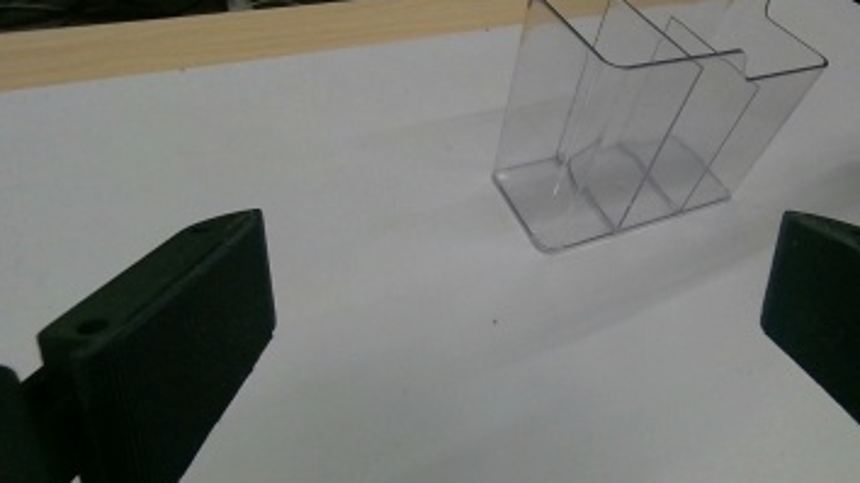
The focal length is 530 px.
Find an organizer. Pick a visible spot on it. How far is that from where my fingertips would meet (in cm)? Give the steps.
Where the fingertips would meet: at (531, 256), depth ≈ 11.2 cm
Organizer: at (647, 117), depth ≈ 19.7 cm
Forward = object depth - fingertip depth = 19.7 - 11.2 = 8.5 cm
Right of the fingertips ≈ 5.2 cm
Down from the fingertips ≈ -4.7 cm
Straight-line distance = √(forward² + right² + down²) = √(8.5² + 5.2² + (-4.7)²) = 11.0 cm
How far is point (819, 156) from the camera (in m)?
0.332
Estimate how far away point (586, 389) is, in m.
0.206
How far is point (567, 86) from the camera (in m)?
0.196
